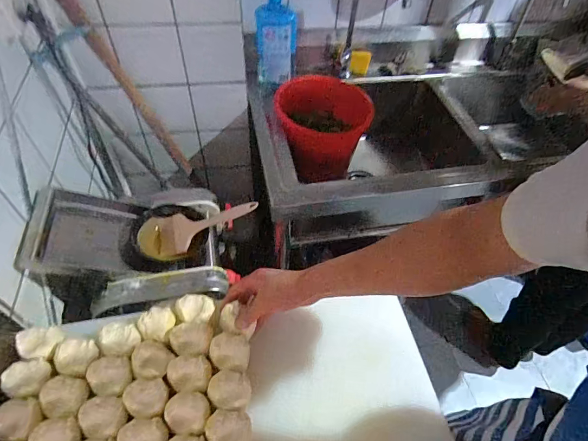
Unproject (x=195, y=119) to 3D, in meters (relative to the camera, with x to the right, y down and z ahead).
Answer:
(-0.278, -0.286, 1.066)

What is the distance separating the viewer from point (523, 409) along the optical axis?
52.5 centimetres

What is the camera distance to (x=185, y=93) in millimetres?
999

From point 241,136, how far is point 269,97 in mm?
141

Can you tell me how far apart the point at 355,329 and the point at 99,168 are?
0.76 m

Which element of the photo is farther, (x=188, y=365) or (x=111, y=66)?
(x=111, y=66)

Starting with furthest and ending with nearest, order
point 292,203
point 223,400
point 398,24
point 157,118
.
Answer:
1. point 398,24
2. point 157,118
3. point 292,203
4. point 223,400

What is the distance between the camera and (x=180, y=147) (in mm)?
1111

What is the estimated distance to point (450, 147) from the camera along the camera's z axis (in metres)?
1.37

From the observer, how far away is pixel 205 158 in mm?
1161

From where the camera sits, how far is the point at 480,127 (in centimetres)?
135.8

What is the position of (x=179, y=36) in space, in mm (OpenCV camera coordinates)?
(-269, -436, 890)

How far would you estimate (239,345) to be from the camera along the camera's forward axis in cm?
55.1

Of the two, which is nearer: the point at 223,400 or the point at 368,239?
the point at 223,400

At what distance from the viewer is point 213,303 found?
61.1cm

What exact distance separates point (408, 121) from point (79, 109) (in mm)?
994

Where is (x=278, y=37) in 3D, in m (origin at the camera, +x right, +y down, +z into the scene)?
(-0.042, -0.503, 1.024)

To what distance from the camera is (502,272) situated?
0.43m

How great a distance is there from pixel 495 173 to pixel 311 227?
0.49 meters

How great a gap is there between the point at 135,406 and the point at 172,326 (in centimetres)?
11.4

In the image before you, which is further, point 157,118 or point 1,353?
point 157,118

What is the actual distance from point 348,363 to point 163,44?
2.680 feet

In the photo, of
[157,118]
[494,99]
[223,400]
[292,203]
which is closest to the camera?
[223,400]
